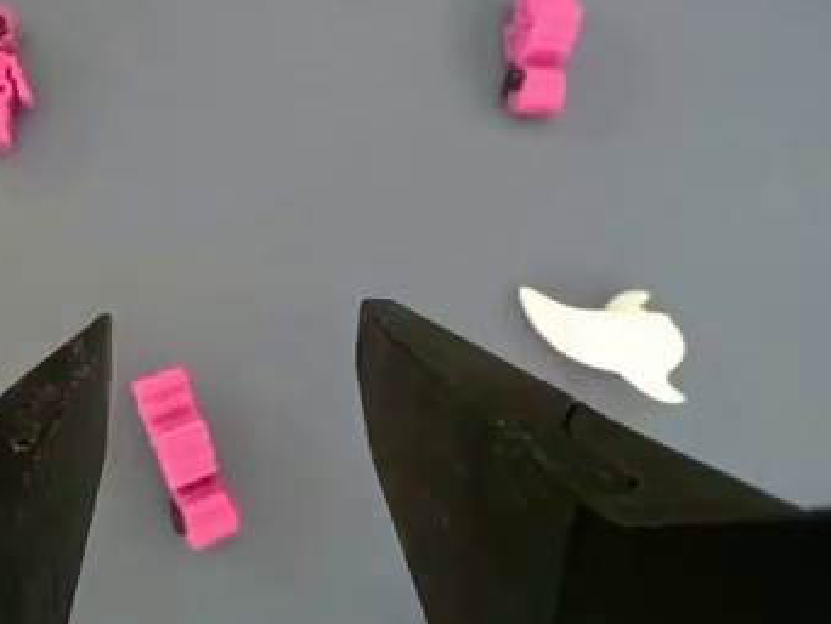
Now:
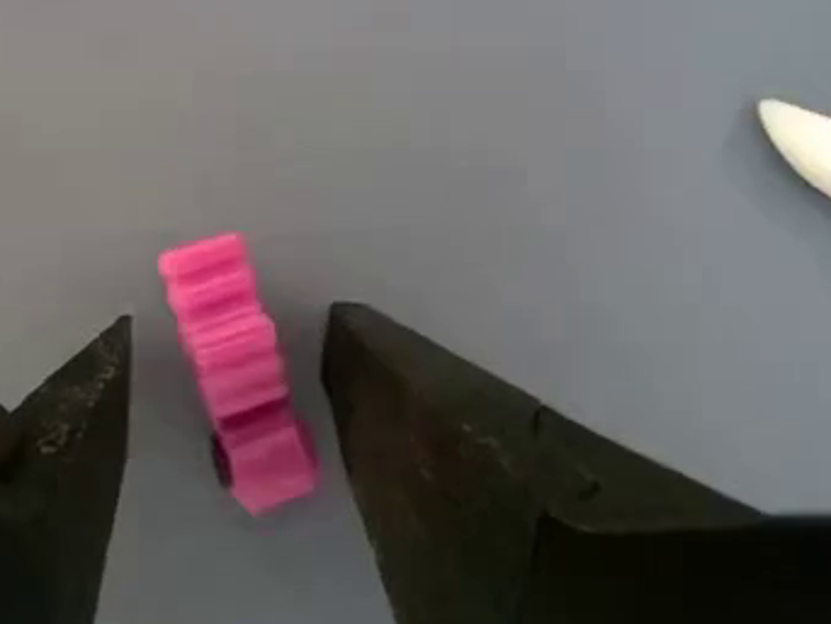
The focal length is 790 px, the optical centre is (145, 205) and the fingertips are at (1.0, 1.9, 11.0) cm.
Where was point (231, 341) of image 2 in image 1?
[180, 437]
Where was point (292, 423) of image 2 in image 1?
[222, 490]
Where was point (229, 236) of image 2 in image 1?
[177, 370]
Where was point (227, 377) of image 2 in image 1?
[179, 461]
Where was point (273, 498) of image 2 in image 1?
[212, 538]
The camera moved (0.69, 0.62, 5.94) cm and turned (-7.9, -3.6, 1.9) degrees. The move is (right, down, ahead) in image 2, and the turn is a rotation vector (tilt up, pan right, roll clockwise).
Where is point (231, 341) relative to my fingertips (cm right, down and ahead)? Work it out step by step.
Match in image 1: (180, 437)
Lens distortion: small, but the shift is too small to rely on once the turn is undone
Estimated depth ≈ 9.7 cm
Right of the camera = (x - centre x) · depth / focal length = (231 - 145) · 9.7 / 790 = 1.1 cm
Down from the camera = (y - centre y) · depth / focal length = (341 - 205) · 9.7 / 790 = 1.7 cm
From the fingertips = (right, down, depth) - fingertips = (1.1, 1.7, 9.7) - (1.0, 1.9, 11.0) = (0.1, -0.2, -1.3) cm
Between the fingers? yes
